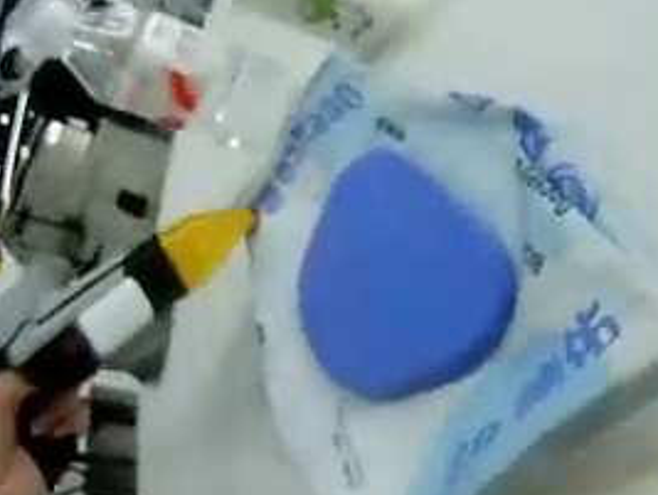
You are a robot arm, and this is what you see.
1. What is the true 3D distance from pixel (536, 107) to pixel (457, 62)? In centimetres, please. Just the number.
5.5
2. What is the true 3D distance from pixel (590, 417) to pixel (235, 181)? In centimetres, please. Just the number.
32.6
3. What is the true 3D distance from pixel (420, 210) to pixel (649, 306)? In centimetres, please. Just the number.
8.7
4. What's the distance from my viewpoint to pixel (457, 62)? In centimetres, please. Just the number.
20.0
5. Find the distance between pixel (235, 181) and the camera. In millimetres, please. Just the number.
384
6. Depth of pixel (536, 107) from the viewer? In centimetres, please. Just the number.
15.6
